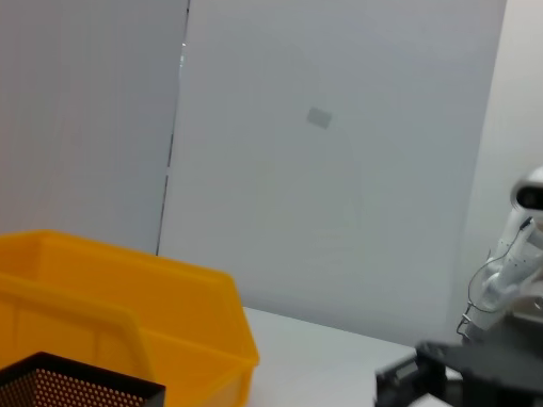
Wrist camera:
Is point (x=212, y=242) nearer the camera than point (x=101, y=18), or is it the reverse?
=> point (x=101, y=18)
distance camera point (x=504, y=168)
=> approximately 259.1 centimetres
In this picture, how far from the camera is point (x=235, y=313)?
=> approximately 50.5 centimetres
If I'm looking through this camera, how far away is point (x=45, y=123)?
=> approximately 62.4 centimetres
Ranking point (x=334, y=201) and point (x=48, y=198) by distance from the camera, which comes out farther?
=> point (x=334, y=201)
